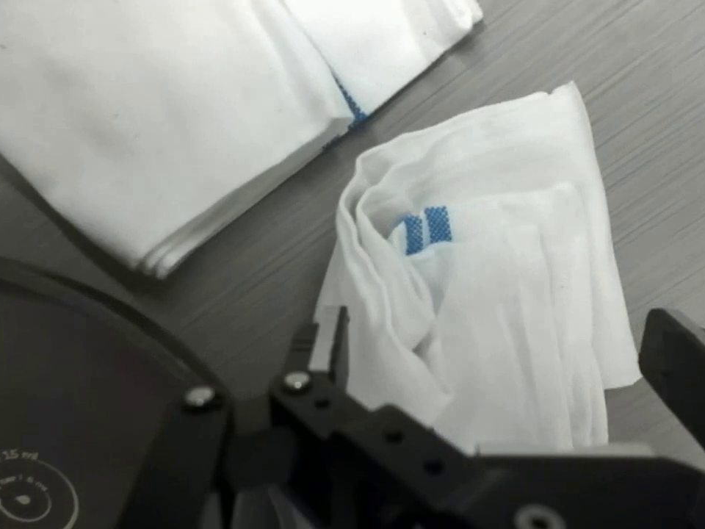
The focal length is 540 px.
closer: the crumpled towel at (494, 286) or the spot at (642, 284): The crumpled towel at (494, 286)
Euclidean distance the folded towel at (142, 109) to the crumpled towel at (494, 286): 15.8 centimetres
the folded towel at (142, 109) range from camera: 22.1 centimetres
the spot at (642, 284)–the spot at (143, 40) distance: 24.7 centimetres
